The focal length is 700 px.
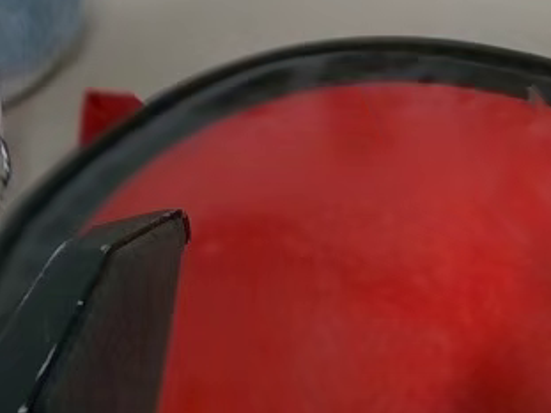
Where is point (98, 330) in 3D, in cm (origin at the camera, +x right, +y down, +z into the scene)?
(-1.7, 1.2, 7.3)

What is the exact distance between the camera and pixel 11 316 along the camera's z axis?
0.07 metres

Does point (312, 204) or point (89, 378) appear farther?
point (312, 204)

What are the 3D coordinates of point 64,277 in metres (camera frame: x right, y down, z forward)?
(-0.022, 0.007, 0.076)

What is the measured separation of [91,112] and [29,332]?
13.4 cm

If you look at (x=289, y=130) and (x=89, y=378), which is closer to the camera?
(x=89, y=378)

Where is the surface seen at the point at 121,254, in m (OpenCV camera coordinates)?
(-0.017, 0.005, 0.081)

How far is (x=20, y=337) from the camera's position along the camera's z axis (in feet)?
0.23

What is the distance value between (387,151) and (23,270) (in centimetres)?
8.5

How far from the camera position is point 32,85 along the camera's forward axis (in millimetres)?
210

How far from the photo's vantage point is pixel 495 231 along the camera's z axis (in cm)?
15.3

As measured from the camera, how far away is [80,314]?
2.79 inches

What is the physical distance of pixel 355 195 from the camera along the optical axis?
162 millimetres

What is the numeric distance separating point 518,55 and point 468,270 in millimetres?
77

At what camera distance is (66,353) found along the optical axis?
0.220ft

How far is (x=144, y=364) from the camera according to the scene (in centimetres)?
8.6

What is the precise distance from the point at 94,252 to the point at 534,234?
10.5 centimetres

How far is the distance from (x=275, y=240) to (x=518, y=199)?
0.06 metres

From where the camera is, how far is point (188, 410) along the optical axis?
0.13 metres

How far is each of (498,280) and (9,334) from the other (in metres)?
0.10
